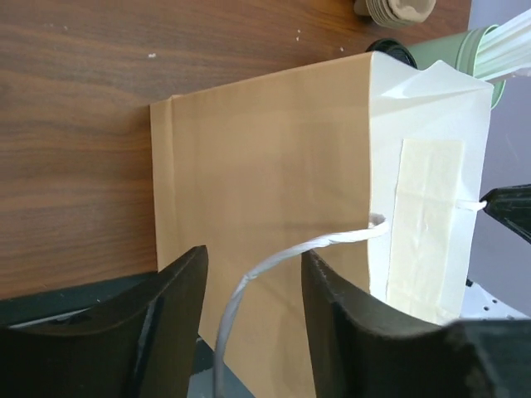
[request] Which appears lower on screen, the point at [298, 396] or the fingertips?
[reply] In the 2D image, the point at [298, 396] appears lower than the fingertips.
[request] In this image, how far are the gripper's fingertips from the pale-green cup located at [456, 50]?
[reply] That's about 0.417 metres.
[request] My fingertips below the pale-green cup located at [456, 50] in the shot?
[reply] Yes.
